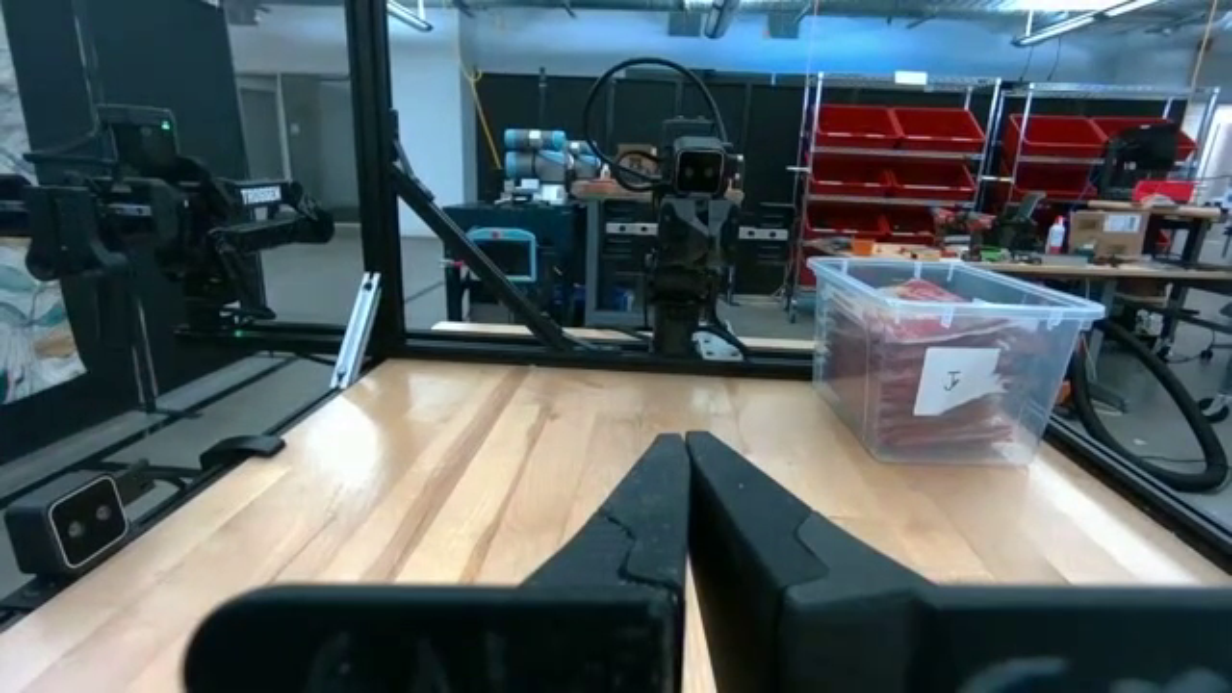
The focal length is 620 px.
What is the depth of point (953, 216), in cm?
314.7
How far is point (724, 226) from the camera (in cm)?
58.5
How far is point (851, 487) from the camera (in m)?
0.501
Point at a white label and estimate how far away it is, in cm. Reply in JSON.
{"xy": [948, 378], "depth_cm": 51.2}
